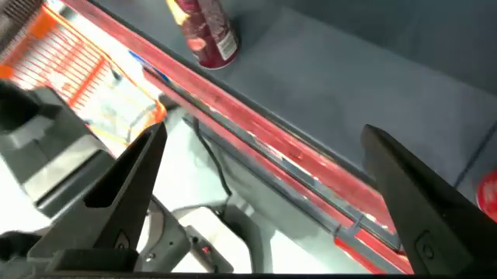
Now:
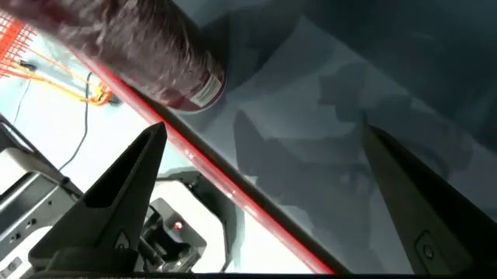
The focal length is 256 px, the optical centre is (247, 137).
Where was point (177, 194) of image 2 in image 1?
[206, 222]
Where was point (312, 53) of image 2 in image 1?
[291, 20]
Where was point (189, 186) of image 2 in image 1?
[217, 212]
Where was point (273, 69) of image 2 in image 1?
[266, 34]
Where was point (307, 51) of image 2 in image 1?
[288, 20]
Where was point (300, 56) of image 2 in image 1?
[283, 24]
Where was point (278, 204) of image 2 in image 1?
[275, 117]
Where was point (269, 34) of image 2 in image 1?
[262, 14]
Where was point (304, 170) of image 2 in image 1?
[292, 92]
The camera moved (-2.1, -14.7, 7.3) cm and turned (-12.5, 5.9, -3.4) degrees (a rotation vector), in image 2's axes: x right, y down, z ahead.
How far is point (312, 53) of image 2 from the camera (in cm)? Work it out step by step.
Same point in image 1: (291, 20)
Lens distortion: small
Without the rotation = (291, 20) rotated by (12.5, -5.9, 3.4) degrees = (278, -51)
Parallax in y = -51 − 53 = -104 px
Pixels from centre = -51 − 137 = -188 px
Depth = (focal length × move down − pixels from centre × move ahead) ÷ parallax = (256 × (-14.7) − (-188) × 7.3) ÷ (-104) = (-3763.2 − (-1372.4)) ÷ (-104) = -2390.8 ÷ (-104) = 23.0 cm
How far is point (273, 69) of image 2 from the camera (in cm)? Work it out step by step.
Same point in image 1: (266, 34)
Lens distortion: small
Without the rotation = (266, 34) rotated by (12.5, -5.9, 3.4) degrees = (249, -37)
Parallax in y = -37 − 69 = -106 px
Pixels from centre = -37 − 137 = -174 px
Depth = (focal length × move down − pixels from centre × move ahead) ÷ parallax = (256 × (-14.7) − (-174) × 7.3) ÷ (-106) = (-3763.2 − (-1270.2)) ÷ (-106) = -2493 ÷ (-106) = 23.5 cm
